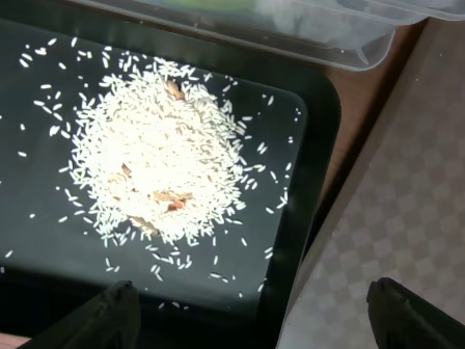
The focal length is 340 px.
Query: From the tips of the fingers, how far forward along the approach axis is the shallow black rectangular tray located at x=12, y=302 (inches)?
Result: About 3.6in along the axis.
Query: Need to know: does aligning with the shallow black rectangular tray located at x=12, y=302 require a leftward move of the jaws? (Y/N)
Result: Y
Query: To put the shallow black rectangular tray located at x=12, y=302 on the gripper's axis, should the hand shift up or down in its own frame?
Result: Shift down.
